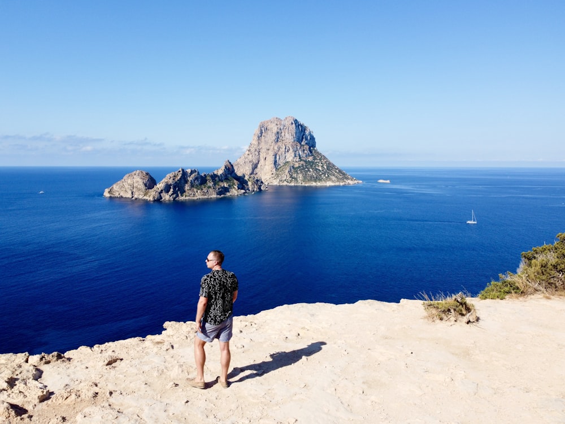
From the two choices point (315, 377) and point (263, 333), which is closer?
point (315, 377)

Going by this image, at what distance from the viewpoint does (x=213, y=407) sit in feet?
24.0

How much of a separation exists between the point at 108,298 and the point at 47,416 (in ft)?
148

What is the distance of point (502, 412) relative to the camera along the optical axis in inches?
282

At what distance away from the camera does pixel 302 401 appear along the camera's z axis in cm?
764

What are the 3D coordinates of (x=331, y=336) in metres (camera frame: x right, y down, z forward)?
(1.86, 4.67, 12.02)

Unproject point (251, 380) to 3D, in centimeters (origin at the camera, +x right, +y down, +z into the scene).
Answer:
(-83, 453, 858)

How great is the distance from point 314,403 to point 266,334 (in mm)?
4868

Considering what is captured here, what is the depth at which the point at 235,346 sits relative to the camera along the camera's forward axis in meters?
10.9

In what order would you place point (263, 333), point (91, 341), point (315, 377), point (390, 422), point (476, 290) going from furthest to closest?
point (476, 290)
point (91, 341)
point (263, 333)
point (315, 377)
point (390, 422)

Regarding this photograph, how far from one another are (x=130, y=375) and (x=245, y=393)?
3.42m

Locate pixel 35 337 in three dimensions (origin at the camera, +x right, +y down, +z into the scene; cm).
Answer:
(-2788, 1418, 3603)

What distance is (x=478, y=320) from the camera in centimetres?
1264

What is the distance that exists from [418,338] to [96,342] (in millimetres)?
35932

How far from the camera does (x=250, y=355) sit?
33.7 ft

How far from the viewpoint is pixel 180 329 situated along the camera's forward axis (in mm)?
12883

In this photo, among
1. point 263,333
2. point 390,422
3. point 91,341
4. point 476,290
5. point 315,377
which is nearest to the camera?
point 390,422

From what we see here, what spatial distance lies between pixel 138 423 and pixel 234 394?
2.19 meters

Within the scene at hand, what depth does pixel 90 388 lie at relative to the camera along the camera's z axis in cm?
796

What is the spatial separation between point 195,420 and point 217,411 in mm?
529

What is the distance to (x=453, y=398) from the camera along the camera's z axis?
7.77m

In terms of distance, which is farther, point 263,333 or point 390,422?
point 263,333

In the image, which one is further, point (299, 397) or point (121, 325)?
point (121, 325)
